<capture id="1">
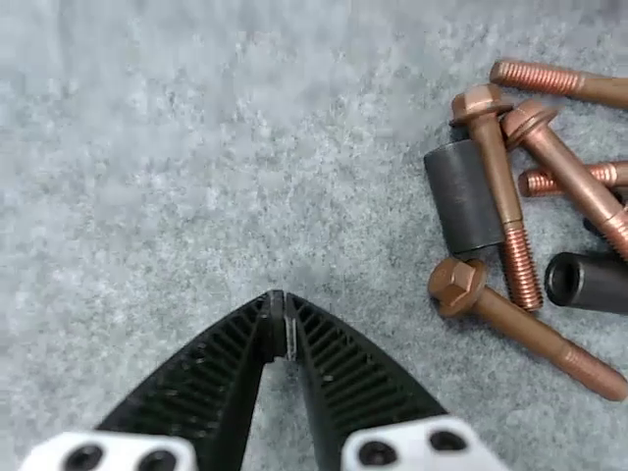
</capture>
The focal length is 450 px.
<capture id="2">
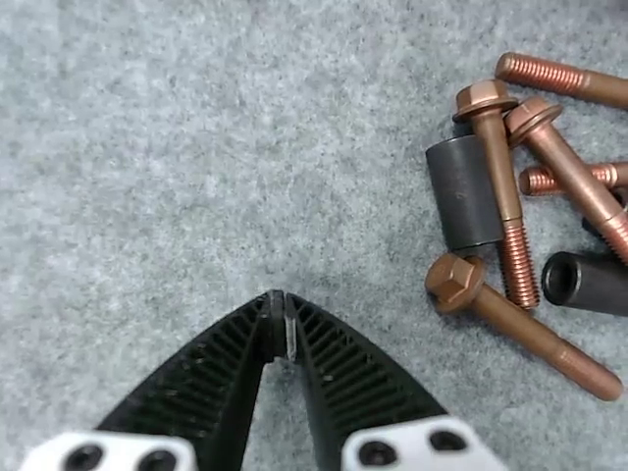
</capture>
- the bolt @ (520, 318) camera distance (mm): 132
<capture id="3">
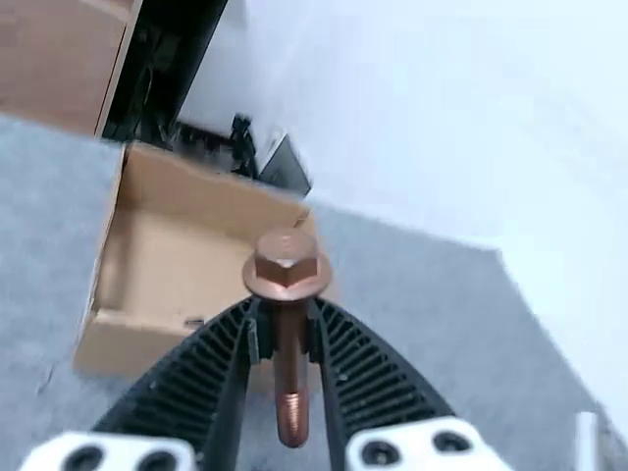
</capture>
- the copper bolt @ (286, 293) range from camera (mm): 115
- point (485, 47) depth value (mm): 740
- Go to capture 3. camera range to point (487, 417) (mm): 455
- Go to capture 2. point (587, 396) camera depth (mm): 140
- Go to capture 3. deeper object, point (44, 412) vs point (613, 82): point (613, 82)
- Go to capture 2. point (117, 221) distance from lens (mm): 128
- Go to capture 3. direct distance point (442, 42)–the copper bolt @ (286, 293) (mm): 829
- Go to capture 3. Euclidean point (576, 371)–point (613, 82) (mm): 377
